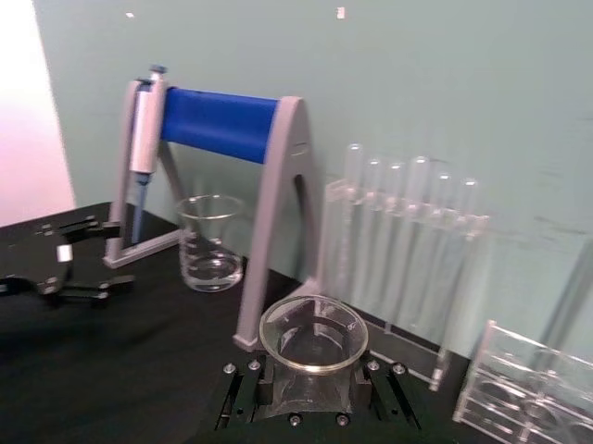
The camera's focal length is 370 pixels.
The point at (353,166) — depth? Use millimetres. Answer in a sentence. The camera sees the point at (353,166) at a depth of 380 mm.
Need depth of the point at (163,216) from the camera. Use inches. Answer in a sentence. The z-distance from the camera to the point at (163,216) is 29.6 in.
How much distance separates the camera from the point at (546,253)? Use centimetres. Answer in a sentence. The distance between the lens and the point at (546,253) is 34.2 cm.
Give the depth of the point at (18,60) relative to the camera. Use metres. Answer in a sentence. The z-distance from the camera to the point at (18,60) is 0.855 m.
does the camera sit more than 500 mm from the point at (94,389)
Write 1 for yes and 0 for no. 0
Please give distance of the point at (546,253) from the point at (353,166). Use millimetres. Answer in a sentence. The real-world distance between the point at (546,253) and the point at (353,166) is approximately 202 mm.
